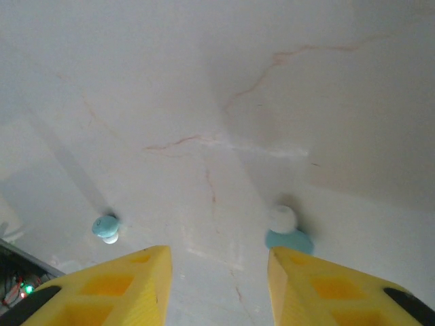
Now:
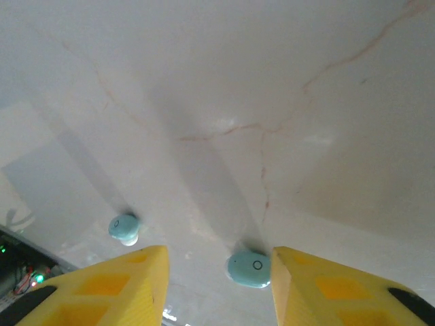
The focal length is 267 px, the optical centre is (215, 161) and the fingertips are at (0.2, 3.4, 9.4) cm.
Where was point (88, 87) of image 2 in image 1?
[76, 108]
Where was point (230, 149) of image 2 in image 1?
[182, 155]
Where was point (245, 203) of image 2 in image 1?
[198, 199]
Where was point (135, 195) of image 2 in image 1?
[115, 197]
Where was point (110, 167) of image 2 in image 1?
[94, 174]
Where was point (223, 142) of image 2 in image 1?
[176, 150]
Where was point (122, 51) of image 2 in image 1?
[102, 80]
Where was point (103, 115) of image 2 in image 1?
[88, 130]
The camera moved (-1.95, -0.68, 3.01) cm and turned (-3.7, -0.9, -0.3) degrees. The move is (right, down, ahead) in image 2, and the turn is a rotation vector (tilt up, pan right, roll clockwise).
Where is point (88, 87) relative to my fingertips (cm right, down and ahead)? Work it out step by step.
Match in image 1: (76, 108)
Lens distortion: small
With the camera's turn undone = (76, 108) rotated by (3.7, 0.9, 0.3) degrees = (80, 90)
Disparity in x = 80 − 88 = -8 px, too small to triangulate
Depth ≈ 11.9 cm
Right of the camera = (x − centre x) × depth / focal length = (88 − 215) × 11.9 / 267 = -5.7 cm
Down from the camera = (y − centre y) × depth / focal length = (87 − 161) × 11.9 / 267 = -3.3 cm
From the fingertips = (right, down, depth) − fingertips = (-5.7, -3.3, 11.9) − (0.2, 3.4, 9.4) = (-5.9, -6.7, 2.5) cm
Is that point where the fingertips would close? no
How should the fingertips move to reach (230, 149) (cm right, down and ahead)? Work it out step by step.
Match in image 1: (182, 155)
Lens distortion: small
With the camera's turn undone = (182, 155) rotated by (3.7, 0.9, 0.3) degrees = (186, 138)
Disparity in x = 186 − 230 = -44 px
Pixels from centre = 186 − 215 = -29 px
Depth = (focal length × move right − pixels from centre × move ahead) / disparity = (267 × (-1.95) − (-29) × 3.01) / (-44) = (-520.65 − (-87.29)) / (-44) = -433.36 / (-44) = 9.8 cm
Right of the camera = (x − centre x) × depth / focal length = (230 − 215) × 9.8 / 267 = 0.6 cm
Down from the camera = (y − centre y) × depth / focal length = (149 − 161) × 9.8 / 267 = -0.4 cm
From the fingertips = (right, down, depth) − fingertips = (0.6, -0.4, 9.8) − (0.2, 3.4, 9.4) = (0.4, -3.8, 0.4) cm
Is that point where the fingertips would close? no
